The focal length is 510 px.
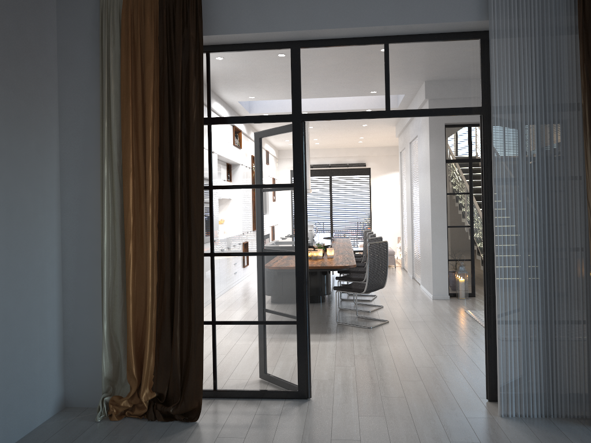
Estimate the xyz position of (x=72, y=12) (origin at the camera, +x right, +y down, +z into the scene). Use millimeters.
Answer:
(-1655, -1448, 3796)

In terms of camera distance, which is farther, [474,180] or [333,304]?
[474,180]

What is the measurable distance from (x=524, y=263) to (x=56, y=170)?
11.1ft

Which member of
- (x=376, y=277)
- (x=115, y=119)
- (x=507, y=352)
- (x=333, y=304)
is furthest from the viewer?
(x=333, y=304)

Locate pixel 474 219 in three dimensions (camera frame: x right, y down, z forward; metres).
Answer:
(3.42, 0.22, 9.76)

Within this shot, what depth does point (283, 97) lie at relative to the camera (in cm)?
387

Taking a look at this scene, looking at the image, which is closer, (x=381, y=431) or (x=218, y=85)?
(x=381, y=431)

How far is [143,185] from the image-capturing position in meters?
3.66

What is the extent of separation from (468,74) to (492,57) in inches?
10.8

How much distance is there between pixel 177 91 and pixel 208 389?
2239 millimetres

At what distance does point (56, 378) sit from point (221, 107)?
2329 mm

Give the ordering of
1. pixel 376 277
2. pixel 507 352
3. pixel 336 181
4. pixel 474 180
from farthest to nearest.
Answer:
pixel 336 181 → pixel 474 180 → pixel 376 277 → pixel 507 352

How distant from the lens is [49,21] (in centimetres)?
371

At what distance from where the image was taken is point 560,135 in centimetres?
343

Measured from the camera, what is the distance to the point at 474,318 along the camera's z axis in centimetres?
645

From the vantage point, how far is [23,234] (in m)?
3.36

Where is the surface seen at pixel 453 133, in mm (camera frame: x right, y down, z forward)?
(2473, -1169, 8015)

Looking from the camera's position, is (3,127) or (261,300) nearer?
(3,127)

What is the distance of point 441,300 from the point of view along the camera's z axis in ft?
25.3

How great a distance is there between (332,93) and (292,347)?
1.94 meters

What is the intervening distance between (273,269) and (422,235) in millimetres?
5386

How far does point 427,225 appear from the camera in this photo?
322 inches

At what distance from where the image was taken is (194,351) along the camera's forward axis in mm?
3483
